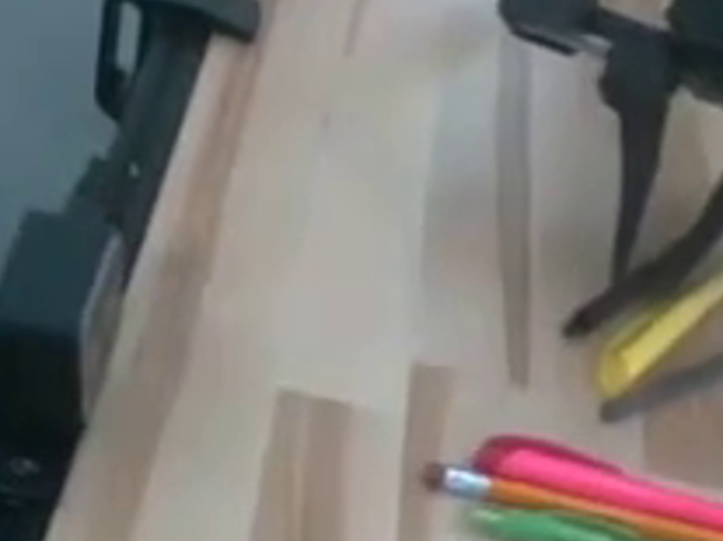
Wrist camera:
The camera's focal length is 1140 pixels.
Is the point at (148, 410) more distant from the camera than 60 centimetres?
no
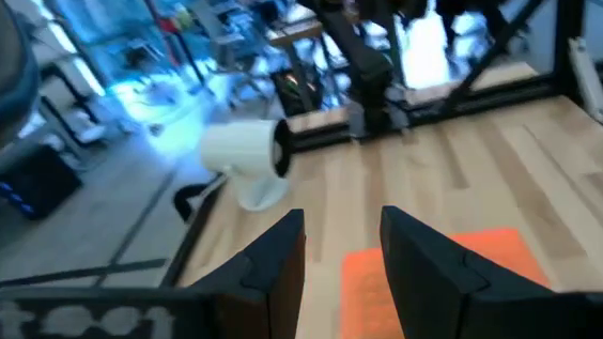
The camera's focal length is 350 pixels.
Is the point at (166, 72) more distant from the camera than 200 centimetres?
yes
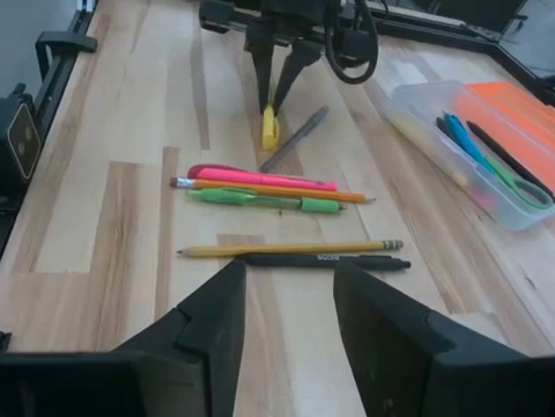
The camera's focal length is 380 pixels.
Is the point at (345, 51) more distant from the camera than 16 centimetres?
yes
